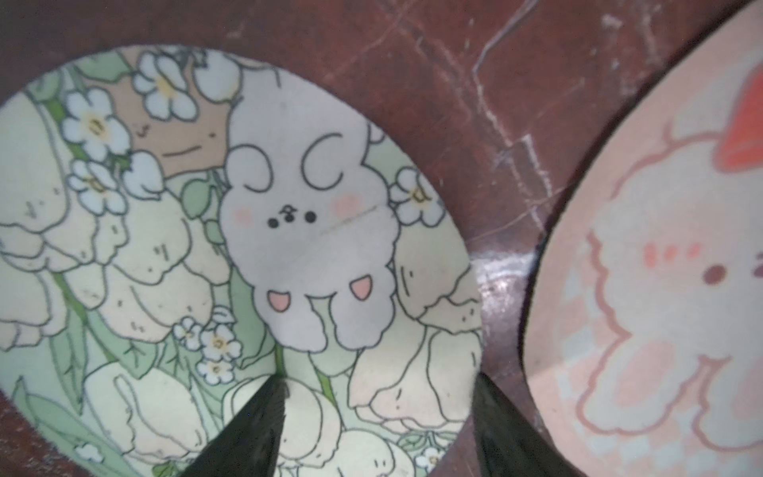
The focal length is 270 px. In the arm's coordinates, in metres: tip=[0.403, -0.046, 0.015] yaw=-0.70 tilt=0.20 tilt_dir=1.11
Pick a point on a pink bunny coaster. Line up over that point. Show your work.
Pink bunny coaster: pixel (661, 289)
Going straight down, the gripper lands at: (376, 387)
Gap right in the image ≈ 0.084 m
Gap up in the image ≈ 0.040 m
Image right, in the arm's axes = (cos(yaw), sin(yaw)) = (cos(-0.70), sin(-0.70)) = (0.765, -0.644)
Image up, in the arm's axes = (-sin(yaw), cos(yaw)) = (0.644, 0.765)
Move = gap right × image right + gap up × image up = 0.084 × (0.765, -0.644) + 0.040 × (0.644, 0.765) = (0.090, -0.023) m
New position = tip + move = (0.403, -0.046) + (0.090, -0.023) = (0.493, -0.069) m
Length of the move = √(0.090² + (-0.023)²) = 0.093 m
Lined up to begin with (within 0.02 m)? 0.093 ≥ 0.02, so no
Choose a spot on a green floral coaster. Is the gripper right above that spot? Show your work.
Green floral coaster: pixel (207, 247)
Going straight down, the gripper lands at: (376, 387)
Gap right in the image ≈ -0.052 m
Gap up in the image ≈ 0.049 m
Image right, in the arm's axes = (cos(yaw), sin(yaw)) = (cos(-0.70), sin(-0.70)) = (0.765, -0.644)
Image up, in the arm's axes = (-sin(yaw), cos(yaw)) = (0.644, 0.765)
Move = gap right × image right + gap up × image up = -0.052 × (0.765, -0.644) + 0.049 × (0.644, 0.765) = (-0.008, 0.071) m
New position = tip + move = (0.403, -0.046) + (-0.008, 0.071) = (0.395, 0.025) m
Length of the move = √((-0.008)² + 0.071²) = 0.071 m
Lined up (within 0.02 m)? 0.071 ≥ 0.02, so no
